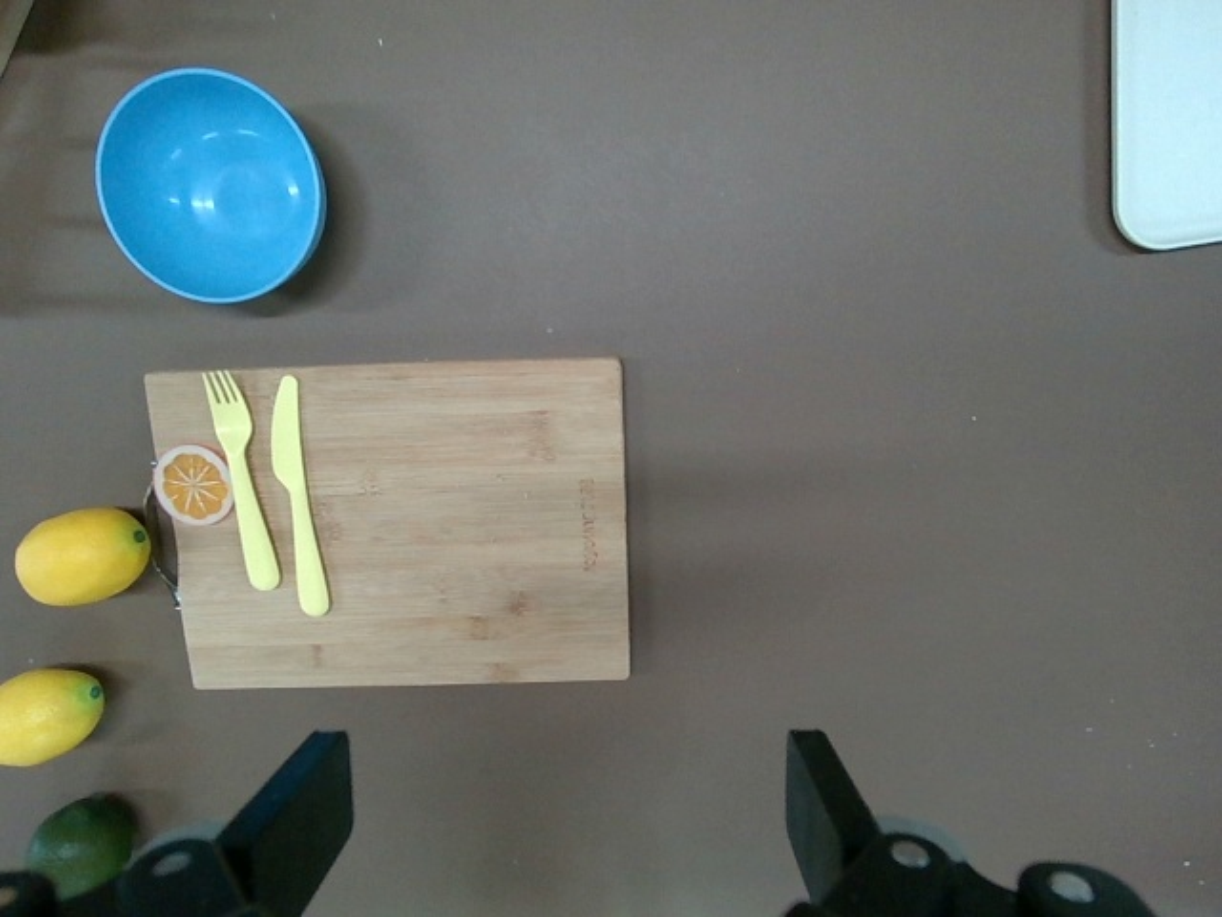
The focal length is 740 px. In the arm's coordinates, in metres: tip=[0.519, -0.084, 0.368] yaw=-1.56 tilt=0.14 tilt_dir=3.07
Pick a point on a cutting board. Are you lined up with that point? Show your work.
Cutting board: pixel (468, 478)
Going straight down, the gripper lands at: (607, 435)
Error right in the image ≈ -0.099 m
Error up in the image ≈ -0.029 m
Image right, in the arm's axes = (cos(yaw), sin(yaw)) = (cos(-1.56), sin(-1.56)) = (0.011, -1.000)
Image up, in the arm's axes = (-sin(yaw), cos(yaw)) = (1.000, 0.011)
Move = error right · image right + error up · image up = -0.099 · (0.011, -1.000) + (-0.029) · (1.000, 0.011) = (-0.030, 0.099) m
New position = tip + move = (0.519, -0.084) + (-0.030, 0.099) = (0.489, 0.015) m
Length of the move = √((-0.030)² + 0.099²) = 0.103 m
Lined up (within 0.02 m)? 0.103 ≥ 0.02, so no
